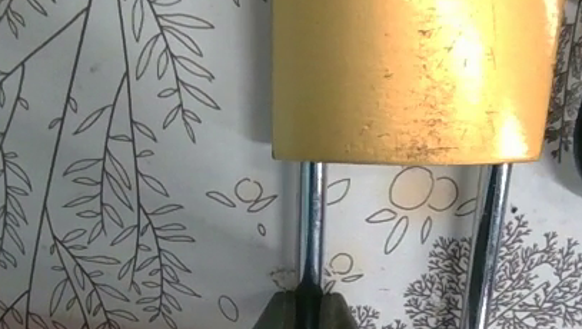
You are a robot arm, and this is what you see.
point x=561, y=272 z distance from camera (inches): 5.8
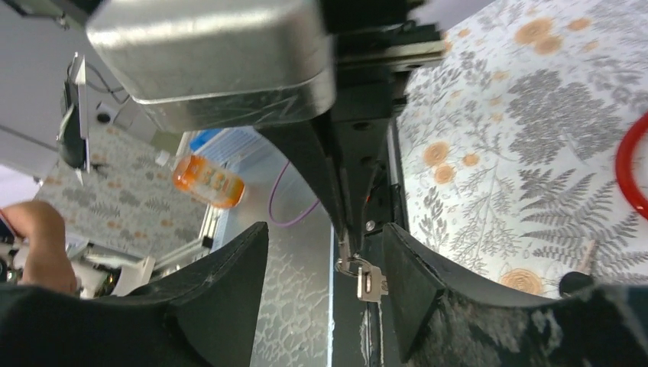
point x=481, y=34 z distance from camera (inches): 20.9
